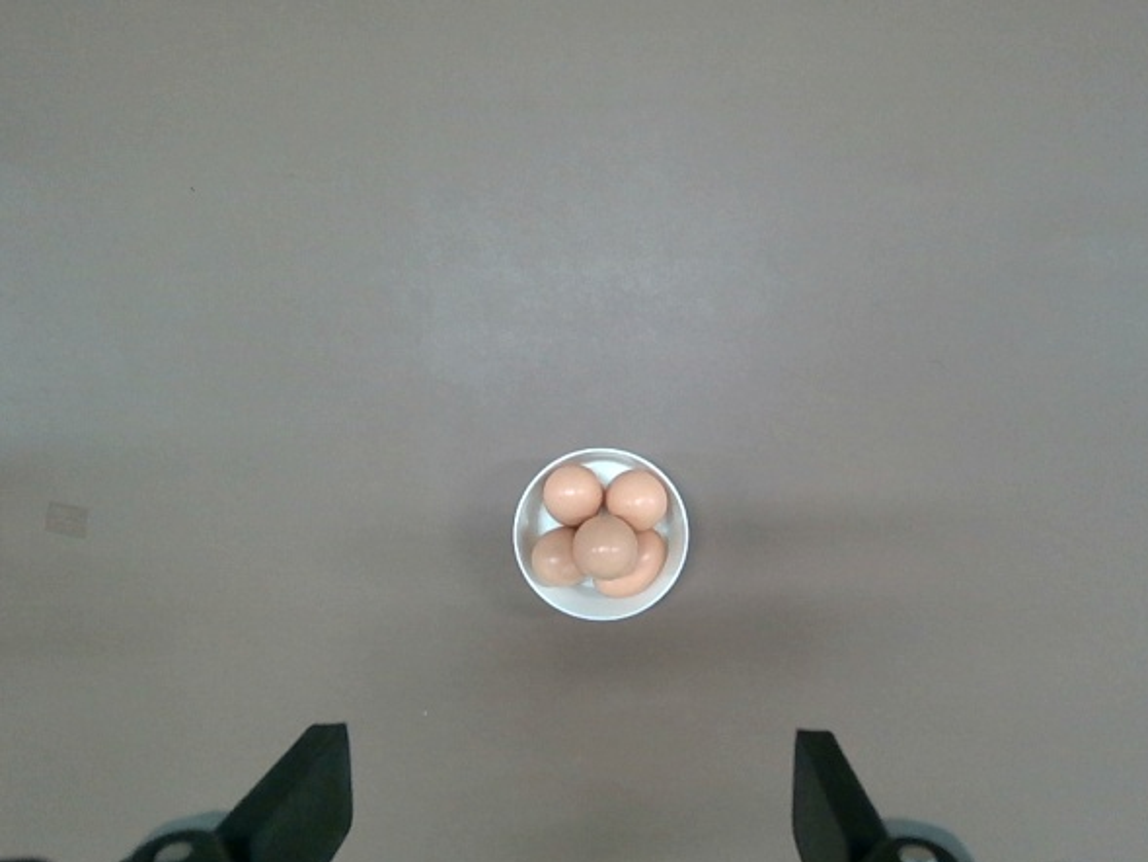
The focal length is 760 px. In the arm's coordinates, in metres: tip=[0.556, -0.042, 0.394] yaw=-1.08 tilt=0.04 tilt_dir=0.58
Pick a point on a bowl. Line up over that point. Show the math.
Bowl: at (601, 537)
Where the gripper would land: (609, 519)
Gap right in the image ≈ -0.006 m
Gap up in the image ≈ -0.011 m
Image right, in the arm's axes = (cos(yaw), sin(yaw)) = (cos(-1.08), sin(-1.08)) = (0.471, -0.882)
Image up, in the arm's axes = (-sin(yaw), cos(yaw)) = (0.882, 0.471)
Move = gap right × image right + gap up × image up = -0.006 × (0.471, -0.882) + (-0.011) × (0.882, 0.471) = (-0.013, 0.000) m
New position = tip + move = (0.556, -0.042) + (-0.013, 0.000) = (0.543, -0.042) m
Distance to move = √((-0.013)² + 0.000²) = 0.013 m
Lined up before the move (within 0.02 m)? 0.013 < 0.02, so yes
